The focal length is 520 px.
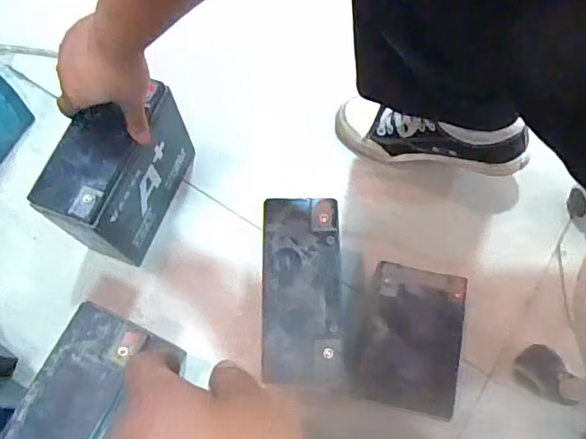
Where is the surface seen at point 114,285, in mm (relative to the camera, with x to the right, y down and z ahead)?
(-223, 83, 649)

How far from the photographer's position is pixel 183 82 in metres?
0.681

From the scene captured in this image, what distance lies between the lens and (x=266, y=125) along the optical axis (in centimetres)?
71.2

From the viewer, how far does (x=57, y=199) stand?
1.667ft

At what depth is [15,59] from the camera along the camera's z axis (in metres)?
0.751

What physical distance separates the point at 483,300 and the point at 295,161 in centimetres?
30.7

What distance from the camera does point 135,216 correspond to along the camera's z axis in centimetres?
62.1

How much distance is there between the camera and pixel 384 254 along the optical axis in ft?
2.208

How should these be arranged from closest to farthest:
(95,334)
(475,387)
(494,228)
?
(95,334)
(475,387)
(494,228)

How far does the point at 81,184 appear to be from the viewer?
516 mm

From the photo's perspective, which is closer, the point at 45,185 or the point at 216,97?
the point at 45,185

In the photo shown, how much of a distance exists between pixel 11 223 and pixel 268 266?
39.9cm

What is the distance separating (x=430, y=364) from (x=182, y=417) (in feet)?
1.288

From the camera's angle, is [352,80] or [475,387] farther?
[352,80]

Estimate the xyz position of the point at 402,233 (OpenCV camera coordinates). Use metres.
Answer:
(0.145, 0.019, 0.690)

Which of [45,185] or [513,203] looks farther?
[513,203]

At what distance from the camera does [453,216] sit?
701mm

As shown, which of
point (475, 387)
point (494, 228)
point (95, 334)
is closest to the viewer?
point (95, 334)

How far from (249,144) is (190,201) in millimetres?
113

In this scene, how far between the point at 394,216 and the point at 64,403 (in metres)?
0.449

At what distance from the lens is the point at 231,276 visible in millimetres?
667

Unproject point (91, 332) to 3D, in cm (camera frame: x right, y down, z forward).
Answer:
(-18.2, 10.2, 46.9)

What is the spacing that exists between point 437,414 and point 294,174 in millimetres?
354
